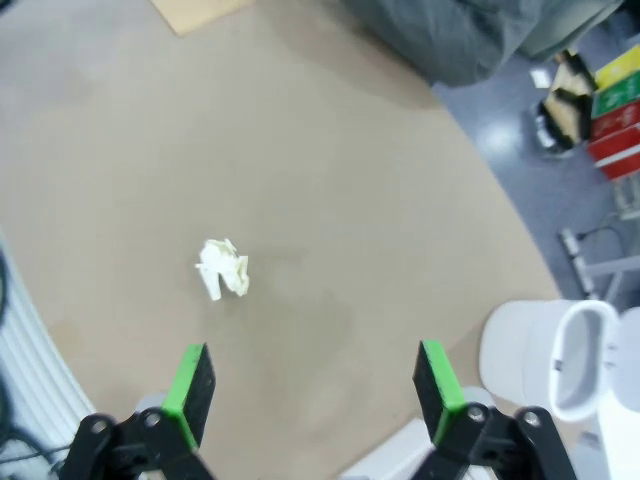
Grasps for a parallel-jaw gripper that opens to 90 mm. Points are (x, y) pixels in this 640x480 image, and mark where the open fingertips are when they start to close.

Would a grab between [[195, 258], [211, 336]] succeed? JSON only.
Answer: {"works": false, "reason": "slips"}

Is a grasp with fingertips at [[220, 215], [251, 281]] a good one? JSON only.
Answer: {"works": false, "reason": "slips"}

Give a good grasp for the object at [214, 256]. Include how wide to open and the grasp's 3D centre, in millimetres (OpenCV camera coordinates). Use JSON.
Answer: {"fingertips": [[193, 272], [257, 261]], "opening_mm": 71, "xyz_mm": [-102, 20, 379]}

